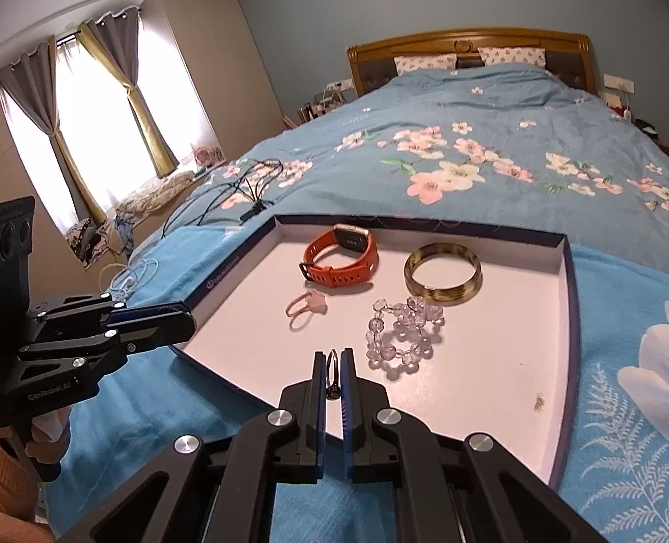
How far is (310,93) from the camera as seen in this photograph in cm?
238.9

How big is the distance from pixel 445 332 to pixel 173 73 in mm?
2807

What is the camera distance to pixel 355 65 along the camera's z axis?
6.330 feet

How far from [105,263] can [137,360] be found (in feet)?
6.33

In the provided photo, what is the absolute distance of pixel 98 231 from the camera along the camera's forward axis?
1.66m

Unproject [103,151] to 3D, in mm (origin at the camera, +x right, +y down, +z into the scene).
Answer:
(-1844, -1005, 1717)

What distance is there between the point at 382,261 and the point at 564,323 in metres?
0.16

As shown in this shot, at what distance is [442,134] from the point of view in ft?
2.22

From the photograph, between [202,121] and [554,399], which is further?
[202,121]

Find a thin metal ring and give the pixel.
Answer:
(333, 371)

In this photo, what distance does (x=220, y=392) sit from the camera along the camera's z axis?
0.649 ft

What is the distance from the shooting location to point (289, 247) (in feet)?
1.08

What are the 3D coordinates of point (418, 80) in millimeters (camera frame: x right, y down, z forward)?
(512, -1176, 1500)

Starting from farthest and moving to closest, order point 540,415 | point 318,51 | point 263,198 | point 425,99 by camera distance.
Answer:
1. point 318,51
2. point 425,99
3. point 263,198
4. point 540,415

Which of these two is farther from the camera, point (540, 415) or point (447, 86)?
point (447, 86)

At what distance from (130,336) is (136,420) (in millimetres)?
124

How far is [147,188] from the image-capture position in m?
1.99

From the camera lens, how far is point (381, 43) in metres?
1.72
